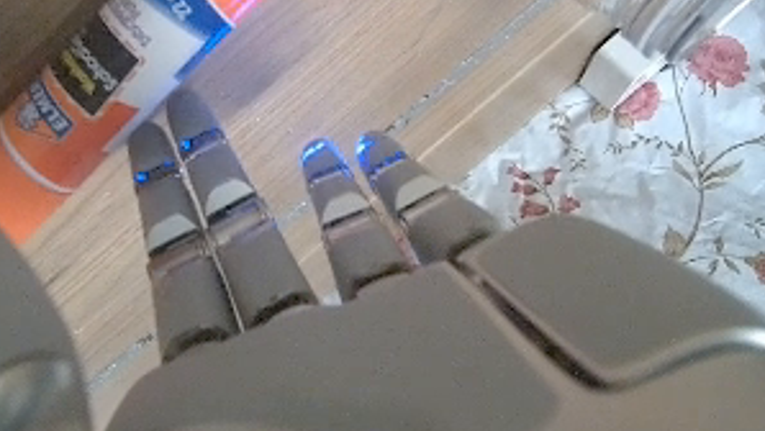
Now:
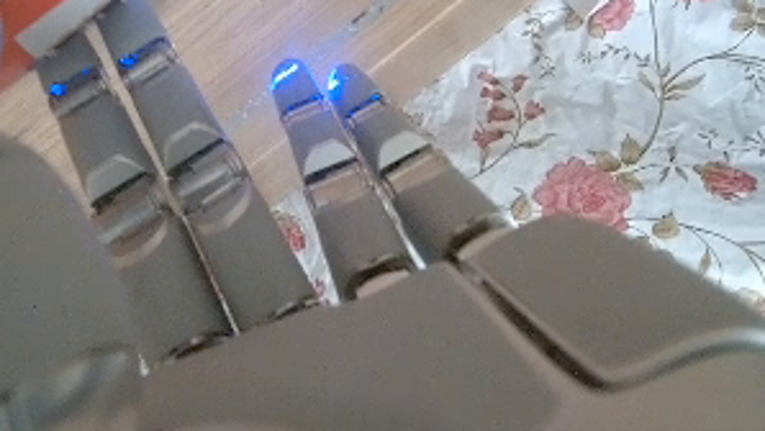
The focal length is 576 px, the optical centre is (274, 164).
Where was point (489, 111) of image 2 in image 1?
[521, 206]
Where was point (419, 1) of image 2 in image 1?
[444, 109]
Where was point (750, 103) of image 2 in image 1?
out of view
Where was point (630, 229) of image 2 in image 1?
hidden
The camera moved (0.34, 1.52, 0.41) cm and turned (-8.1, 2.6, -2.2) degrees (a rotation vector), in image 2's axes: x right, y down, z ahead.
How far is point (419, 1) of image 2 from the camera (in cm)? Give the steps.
Match in image 1: (444, 109)
Lens distortion: small, but non-square pixels can throw off triangulation
Estimated depth ≈ 39.3 cm
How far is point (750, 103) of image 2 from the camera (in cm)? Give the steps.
Match in image 1: out of view, so can't triangulate
Estimated depth ≈ 53.2 cm
